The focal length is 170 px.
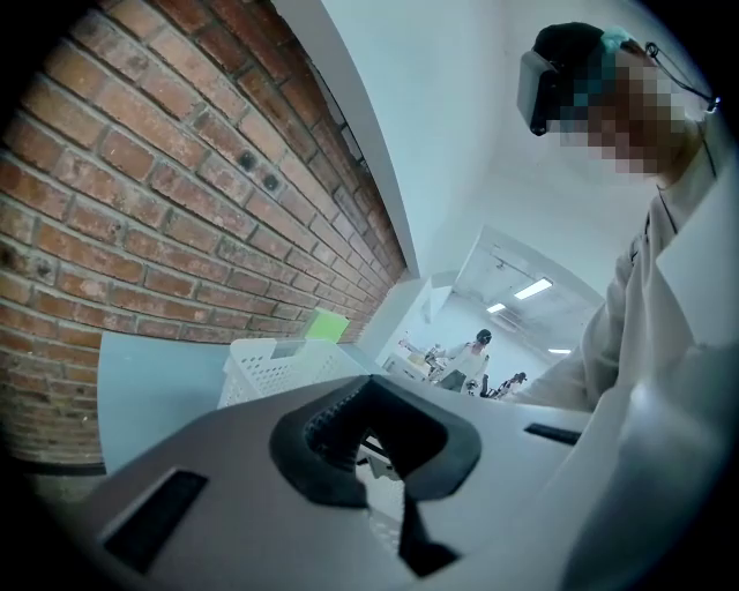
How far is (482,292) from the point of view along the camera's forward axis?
15.514 feet

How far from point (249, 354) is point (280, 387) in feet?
0.498

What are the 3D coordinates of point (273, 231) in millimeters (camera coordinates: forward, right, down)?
(395, -240, -152)

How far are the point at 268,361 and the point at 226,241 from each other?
274 millimetres

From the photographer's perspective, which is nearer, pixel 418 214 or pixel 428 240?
pixel 418 214

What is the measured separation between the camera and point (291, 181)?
36.0cm

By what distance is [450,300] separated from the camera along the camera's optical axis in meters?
5.570

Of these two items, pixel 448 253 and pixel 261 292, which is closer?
pixel 261 292

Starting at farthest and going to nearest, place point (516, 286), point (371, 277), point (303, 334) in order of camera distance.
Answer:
point (516, 286) → point (371, 277) → point (303, 334)

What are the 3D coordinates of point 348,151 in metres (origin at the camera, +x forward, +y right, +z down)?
(0.420, -0.059, -0.401)

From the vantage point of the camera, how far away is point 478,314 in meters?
5.207

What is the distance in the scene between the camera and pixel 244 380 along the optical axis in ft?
0.510

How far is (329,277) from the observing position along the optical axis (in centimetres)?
66.8

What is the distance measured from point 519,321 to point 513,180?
504.8cm

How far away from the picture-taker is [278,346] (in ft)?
0.865

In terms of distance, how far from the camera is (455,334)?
5269mm

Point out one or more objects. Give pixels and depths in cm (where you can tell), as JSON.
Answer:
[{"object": "basket", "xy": [273, 367], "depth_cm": 27.3}, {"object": "brick wall", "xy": [139, 184]}]

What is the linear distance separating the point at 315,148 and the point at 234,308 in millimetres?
466
